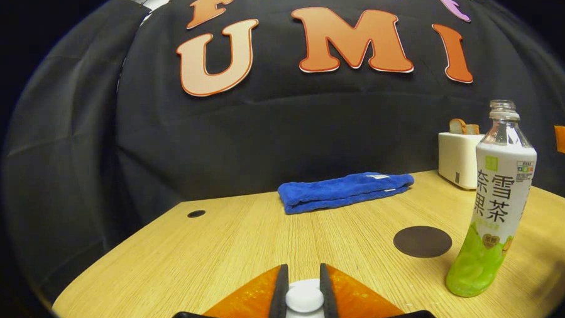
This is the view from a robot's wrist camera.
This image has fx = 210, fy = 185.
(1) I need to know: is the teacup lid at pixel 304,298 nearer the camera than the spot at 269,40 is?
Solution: Yes
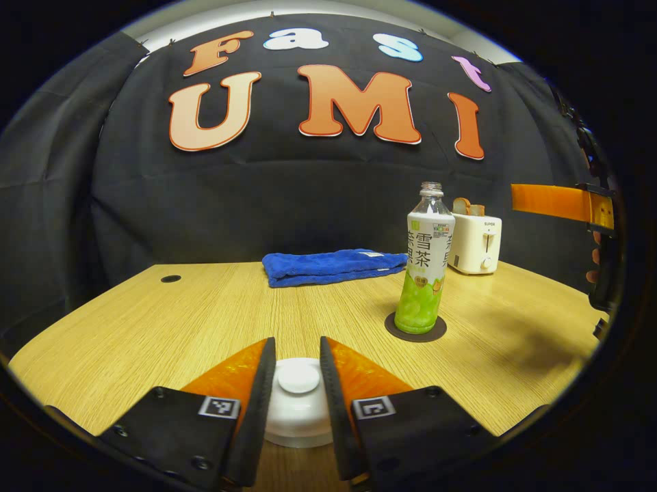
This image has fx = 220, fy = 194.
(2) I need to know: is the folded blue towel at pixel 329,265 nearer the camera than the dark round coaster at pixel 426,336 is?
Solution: No
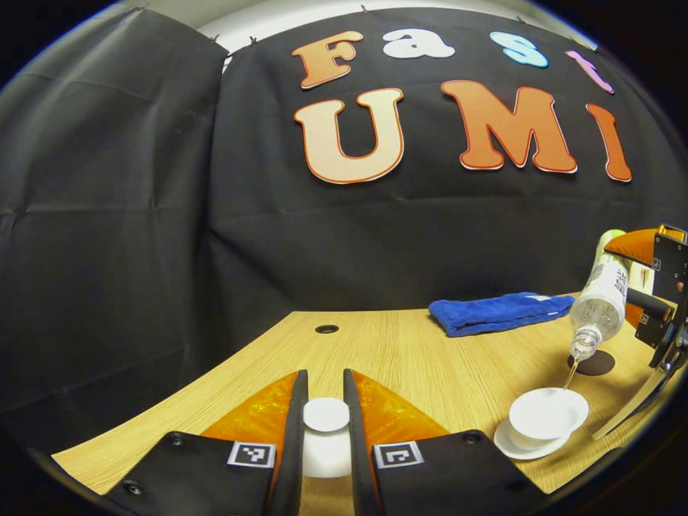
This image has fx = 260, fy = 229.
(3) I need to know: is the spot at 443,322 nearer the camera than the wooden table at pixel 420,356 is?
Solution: No
